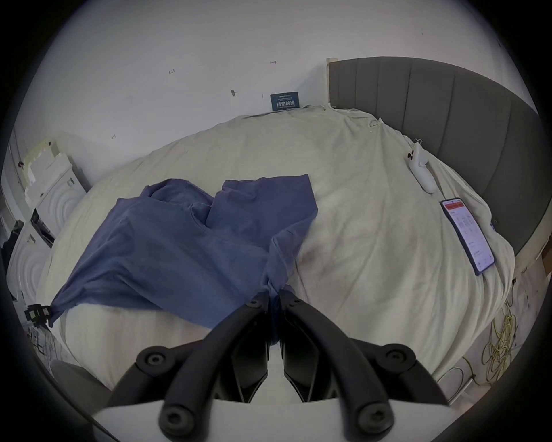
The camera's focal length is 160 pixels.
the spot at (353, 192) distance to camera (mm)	256
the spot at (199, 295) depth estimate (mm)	179
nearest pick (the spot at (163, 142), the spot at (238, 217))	spot at (238, 217)
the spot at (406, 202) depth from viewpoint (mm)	225
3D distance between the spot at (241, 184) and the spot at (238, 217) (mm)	71
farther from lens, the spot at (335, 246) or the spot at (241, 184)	spot at (241, 184)
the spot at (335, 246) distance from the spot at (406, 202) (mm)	166
